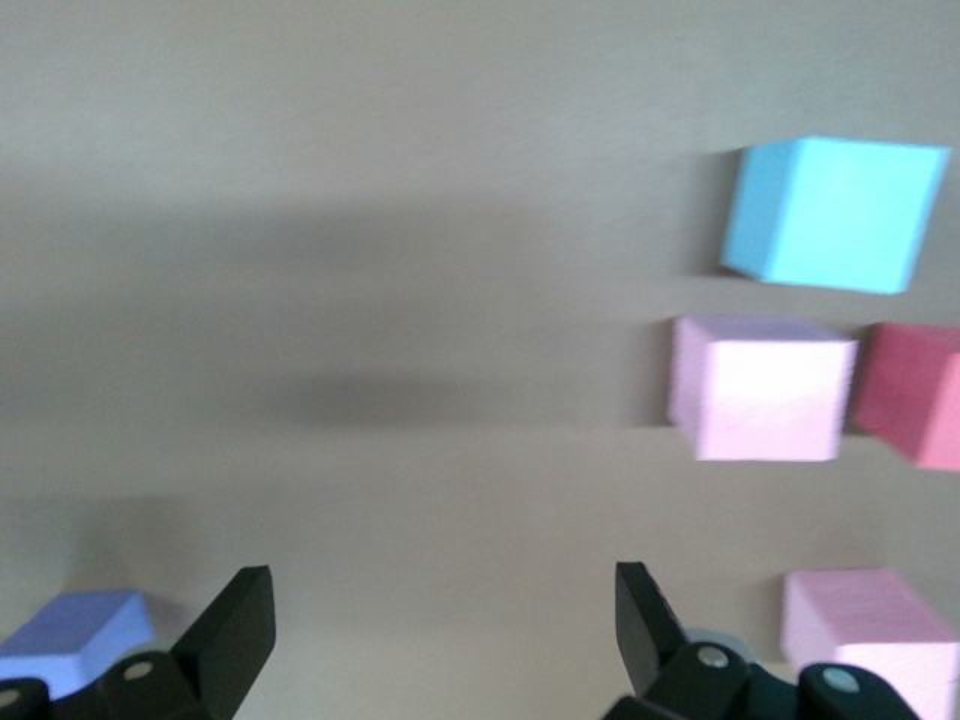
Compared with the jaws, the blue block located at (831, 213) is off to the right.
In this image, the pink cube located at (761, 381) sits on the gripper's right.
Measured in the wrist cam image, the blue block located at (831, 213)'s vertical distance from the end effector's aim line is 4 in up.
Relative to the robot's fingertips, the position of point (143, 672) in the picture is lower.
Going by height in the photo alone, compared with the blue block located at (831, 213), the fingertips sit lower.
